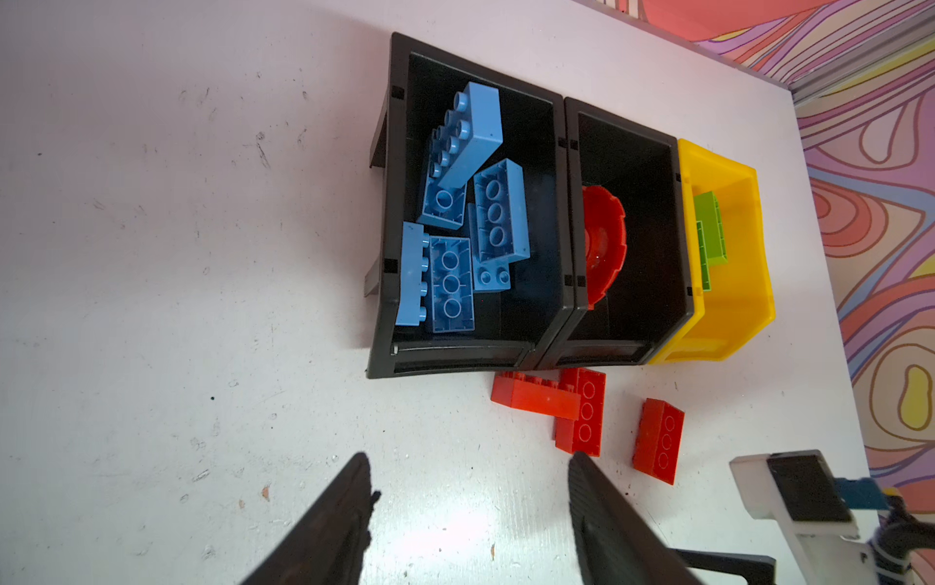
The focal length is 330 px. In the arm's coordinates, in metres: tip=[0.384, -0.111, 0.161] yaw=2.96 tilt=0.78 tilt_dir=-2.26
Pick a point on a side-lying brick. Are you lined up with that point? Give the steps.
Side-lying brick: pixel (536, 400)
Spot straight below the gripper: (377, 406)
Error right in the image ≈ 0.112 m
Error up in the image ≈ 0.001 m
Image right, in the arm's axes = (cos(yaw), sin(yaw)) = (cos(2.96), sin(2.96)) = (-0.984, 0.181)
Image up, in the arm's axes = (-sin(yaw), cos(yaw)) = (-0.181, -0.984)
Move = error right × image right + error up × image up = 0.112 × (-0.984, 0.181) + 0.001 × (-0.181, -0.984) = (-0.110, 0.019) m
Target = tip + move = (0.384, -0.111) + (-0.110, 0.019) = (0.274, -0.092) m
Length of the move = √((-0.110)² + 0.019²) = 0.112 m
Lined up (within 0.02 m)? 0.112 ≥ 0.02, so no
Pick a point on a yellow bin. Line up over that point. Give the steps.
Yellow bin: pixel (739, 263)
Spot straight below the gripper: (377, 406)
Error right in the image ≈ 0.347 m
Error up in the image ≈ 0.117 m
Image right, in the arm's axes = (cos(yaw), sin(yaw)) = (cos(2.96), sin(2.96)) = (-0.984, 0.181)
Image up, in the arm's axes = (-sin(yaw), cos(yaw)) = (-0.181, -0.984)
Move = error right × image right + error up × image up = 0.347 × (-0.984, 0.181) + 0.117 × (-0.181, -0.984) = (-0.363, -0.052) m
Target = tip + move = (0.384, -0.111) + (-0.363, -0.052) = (0.021, -0.163) m
Length of the move = √((-0.363)² + (-0.052)²) = 0.367 m
Already lined up (within 0.02 m)? 0.367 ≥ 0.02, so no
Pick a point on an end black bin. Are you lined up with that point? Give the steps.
End black bin: pixel (455, 354)
Spot straight below the gripper: (377, 406)
Error right in the image ≈ 0.042 m
Error up in the image ≈ 0.033 m
Image right, in the arm's axes = (cos(yaw), sin(yaw)) = (cos(2.96), sin(2.96)) = (-0.984, 0.181)
Image up, in the arm's axes = (-sin(yaw), cos(yaw)) = (-0.181, -0.984)
Move = error right × image right + error up × image up = 0.042 × (-0.984, 0.181) + 0.033 × (-0.181, -0.984) = (-0.047, -0.025) m
Target = tip + move = (0.384, -0.111) + (-0.047, -0.025) = (0.337, -0.136) m
Length of the move = √((-0.047)² + (-0.025)²) = 0.053 m
Lined up (within 0.02 m)? 0.053 ≥ 0.02, so no
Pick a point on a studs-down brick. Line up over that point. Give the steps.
Studs-down brick: pixel (587, 410)
Spot straight below the gripper: (377, 406)
Error right in the image ≈ 0.170 m
Error up in the image ≈ -0.012 m
Image right, in the arm's axes = (cos(yaw), sin(yaw)) = (cos(2.96), sin(2.96)) = (-0.984, 0.181)
Image up, in the arm's axes = (-sin(yaw), cos(yaw)) = (-0.181, -0.984)
Move = error right × image right + error up × image up = 0.170 × (-0.984, 0.181) + (-0.012) × (-0.181, -0.984) = (-0.165, 0.043) m
Target = tip + move = (0.384, -0.111) + (-0.165, 0.043) = (0.219, -0.068) m
Length of the move = √((-0.165)² + 0.043²) = 0.171 m
Already lined up (within 0.02 m)? 0.171 ≥ 0.02, so no
